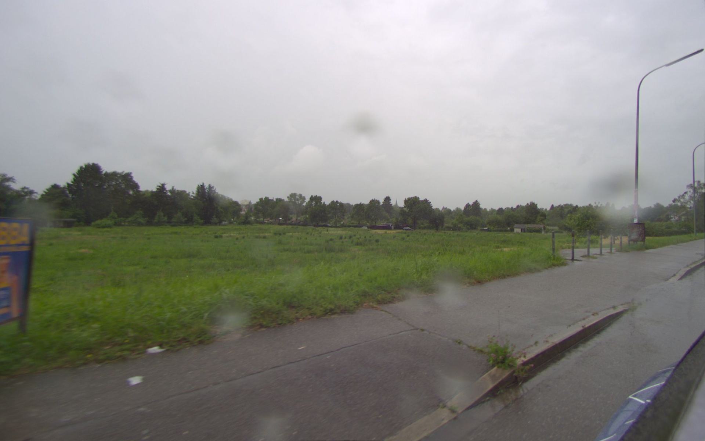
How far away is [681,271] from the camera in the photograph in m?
10.4

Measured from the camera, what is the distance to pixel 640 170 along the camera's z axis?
1798 cm

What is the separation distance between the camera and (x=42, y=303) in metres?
14.5

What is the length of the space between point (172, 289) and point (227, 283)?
2.65 metres

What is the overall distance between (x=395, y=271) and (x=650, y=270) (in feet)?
26.5

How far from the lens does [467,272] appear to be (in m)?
7.69

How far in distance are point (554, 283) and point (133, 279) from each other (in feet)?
67.6

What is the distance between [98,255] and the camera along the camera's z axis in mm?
32343

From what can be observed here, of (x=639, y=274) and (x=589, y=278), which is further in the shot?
(x=639, y=274)

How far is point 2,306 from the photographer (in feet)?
40.7

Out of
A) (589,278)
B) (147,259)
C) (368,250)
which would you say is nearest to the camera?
(589,278)

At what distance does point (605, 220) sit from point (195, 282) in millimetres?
55264

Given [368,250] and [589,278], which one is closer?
[589,278]

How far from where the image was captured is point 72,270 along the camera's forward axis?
23.6 m

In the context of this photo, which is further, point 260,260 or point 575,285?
point 260,260

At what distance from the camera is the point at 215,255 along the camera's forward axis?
34.1 metres

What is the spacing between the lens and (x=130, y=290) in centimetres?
1732

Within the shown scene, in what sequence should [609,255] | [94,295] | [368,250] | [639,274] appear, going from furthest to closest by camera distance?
[368,250] > [94,295] > [609,255] > [639,274]

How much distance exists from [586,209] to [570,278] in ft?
183

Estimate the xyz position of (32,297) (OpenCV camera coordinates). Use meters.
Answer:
(-13.14, 3.27, 15.19)

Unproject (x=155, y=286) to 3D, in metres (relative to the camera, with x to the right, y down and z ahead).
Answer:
(-9.96, 3.50, 18.89)

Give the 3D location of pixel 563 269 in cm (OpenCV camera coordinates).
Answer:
(574, 137, 970)

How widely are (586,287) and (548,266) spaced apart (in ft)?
7.33
